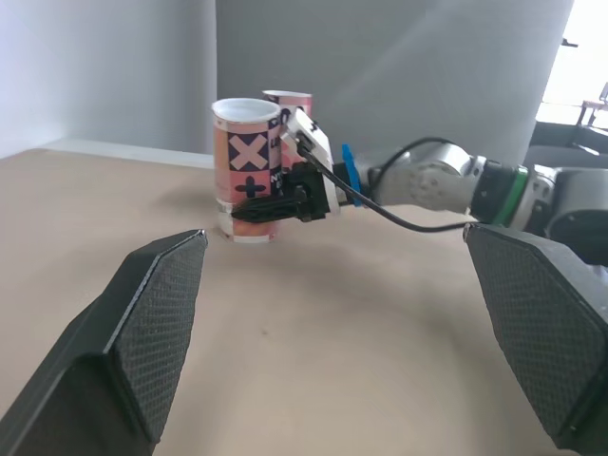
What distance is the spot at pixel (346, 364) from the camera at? It's 0.267 m away.
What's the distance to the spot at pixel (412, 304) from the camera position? Roughly 0.338 m from the viewpoint.
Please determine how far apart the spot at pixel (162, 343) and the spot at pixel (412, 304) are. Roughly 0.298 m in a straight line.
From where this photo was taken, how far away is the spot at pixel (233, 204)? Roughly 0.394 m.
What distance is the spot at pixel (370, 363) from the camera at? 0.270 m, roughly.
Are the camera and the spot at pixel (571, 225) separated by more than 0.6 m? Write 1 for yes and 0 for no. 0
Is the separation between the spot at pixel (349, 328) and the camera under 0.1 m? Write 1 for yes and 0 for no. 0
